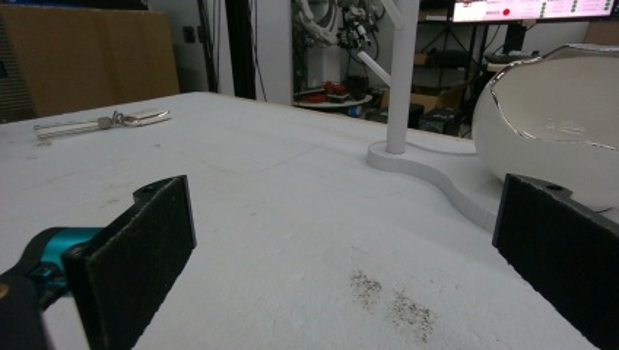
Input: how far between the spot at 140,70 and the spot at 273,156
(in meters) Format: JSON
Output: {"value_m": 1.862}
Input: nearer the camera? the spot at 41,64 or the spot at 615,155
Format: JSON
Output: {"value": "spot at 615,155"}
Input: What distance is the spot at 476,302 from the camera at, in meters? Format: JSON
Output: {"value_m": 0.167}
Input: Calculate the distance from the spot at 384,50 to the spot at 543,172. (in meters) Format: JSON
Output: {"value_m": 3.530}
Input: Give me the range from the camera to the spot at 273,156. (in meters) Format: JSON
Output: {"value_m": 0.365}
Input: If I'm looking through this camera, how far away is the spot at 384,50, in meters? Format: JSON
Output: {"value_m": 3.408}
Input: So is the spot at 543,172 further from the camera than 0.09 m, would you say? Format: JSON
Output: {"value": true}
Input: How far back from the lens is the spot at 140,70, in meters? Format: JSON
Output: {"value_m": 1.855}
